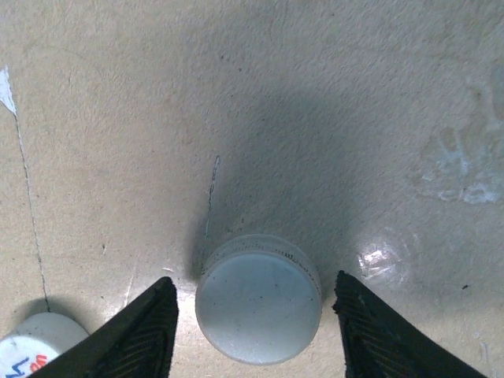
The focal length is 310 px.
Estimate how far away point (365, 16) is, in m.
0.085
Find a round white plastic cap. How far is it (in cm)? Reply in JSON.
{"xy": [260, 301], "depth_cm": 8.9}
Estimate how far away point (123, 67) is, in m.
0.094
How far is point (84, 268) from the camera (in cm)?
10.8
